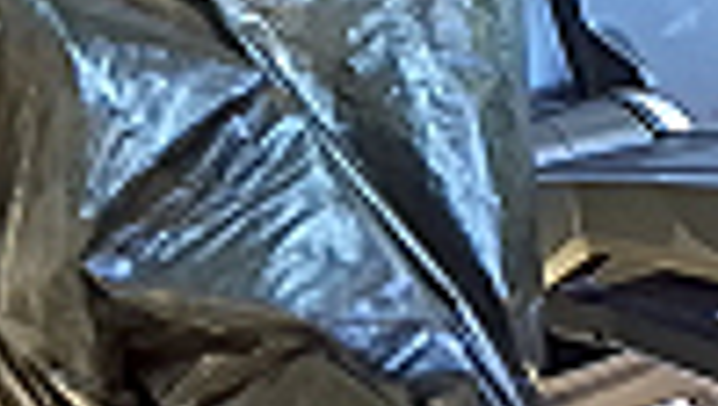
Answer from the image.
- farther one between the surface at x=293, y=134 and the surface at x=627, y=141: the surface at x=627, y=141
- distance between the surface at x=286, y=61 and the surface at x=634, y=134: 0.31 metres
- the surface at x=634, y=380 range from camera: 0.46 metres
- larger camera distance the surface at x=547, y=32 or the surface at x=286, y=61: the surface at x=547, y=32
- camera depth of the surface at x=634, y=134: 0.38 metres
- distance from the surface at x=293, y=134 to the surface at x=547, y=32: 0.42 metres
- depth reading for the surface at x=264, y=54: 0.13 metres
